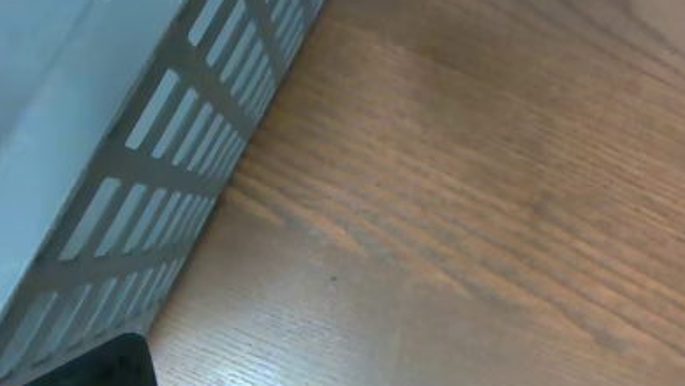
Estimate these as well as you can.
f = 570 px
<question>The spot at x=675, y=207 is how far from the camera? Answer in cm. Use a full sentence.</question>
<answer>From where the picture was taken, the spot at x=675, y=207 is about 37.1 cm away.</answer>
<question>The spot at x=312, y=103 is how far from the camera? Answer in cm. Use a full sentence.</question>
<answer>From where the picture was taken, the spot at x=312, y=103 is about 38.2 cm away.</answer>
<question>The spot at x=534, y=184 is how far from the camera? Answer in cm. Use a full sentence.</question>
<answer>From where the picture was taken, the spot at x=534, y=184 is about 37.4 cm away.</answer>
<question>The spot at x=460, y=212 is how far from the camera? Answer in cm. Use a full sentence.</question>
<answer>From where the picture was taken, the spot at x=460, y=212 is about 37.4 cm away.</answer>
